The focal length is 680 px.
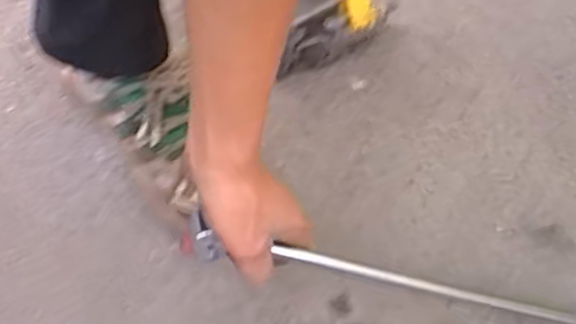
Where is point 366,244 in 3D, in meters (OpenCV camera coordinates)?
(0.073, 0.080, 0.666)

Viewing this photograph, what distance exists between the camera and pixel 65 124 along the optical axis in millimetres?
688

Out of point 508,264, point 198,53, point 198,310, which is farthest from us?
point 508,264

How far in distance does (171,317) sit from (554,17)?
0.703 m

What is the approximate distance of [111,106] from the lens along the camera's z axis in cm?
61.1

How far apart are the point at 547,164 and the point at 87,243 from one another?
0.493 metres

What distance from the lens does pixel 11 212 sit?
23.18 inches

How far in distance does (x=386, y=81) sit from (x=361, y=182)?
0.167m

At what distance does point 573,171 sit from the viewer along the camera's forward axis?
0.773 m

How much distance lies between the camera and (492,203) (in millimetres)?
730

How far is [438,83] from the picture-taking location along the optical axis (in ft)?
2.785

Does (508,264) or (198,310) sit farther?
(508,264)

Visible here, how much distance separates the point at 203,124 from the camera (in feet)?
1.355

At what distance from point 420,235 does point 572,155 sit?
8.56 inches

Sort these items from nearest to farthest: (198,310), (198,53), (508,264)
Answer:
(198,53) < (198,310) < (508,264)

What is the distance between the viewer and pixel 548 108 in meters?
0.846

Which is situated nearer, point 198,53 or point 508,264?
point 198,53

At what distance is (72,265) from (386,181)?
1.074 ft

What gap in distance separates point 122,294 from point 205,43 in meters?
0.275

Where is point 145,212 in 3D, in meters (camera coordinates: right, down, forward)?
(-0.134, 0.047, 0.619)

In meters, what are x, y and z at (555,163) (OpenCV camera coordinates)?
(0.278, 0.004, 0.778)

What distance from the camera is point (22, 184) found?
24.18 inches
